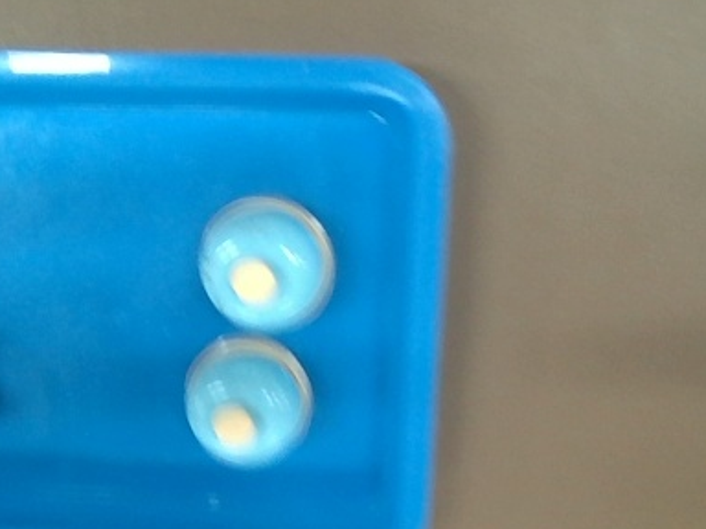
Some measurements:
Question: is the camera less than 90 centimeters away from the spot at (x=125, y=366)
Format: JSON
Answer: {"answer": true}

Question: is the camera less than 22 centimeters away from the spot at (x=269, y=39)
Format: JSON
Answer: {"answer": false}

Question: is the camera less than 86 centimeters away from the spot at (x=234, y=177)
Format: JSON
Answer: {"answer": true}

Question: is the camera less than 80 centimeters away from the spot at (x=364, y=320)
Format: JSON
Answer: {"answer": true}

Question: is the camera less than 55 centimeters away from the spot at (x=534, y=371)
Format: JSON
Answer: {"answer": true}

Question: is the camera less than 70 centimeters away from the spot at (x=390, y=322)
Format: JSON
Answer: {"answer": true}

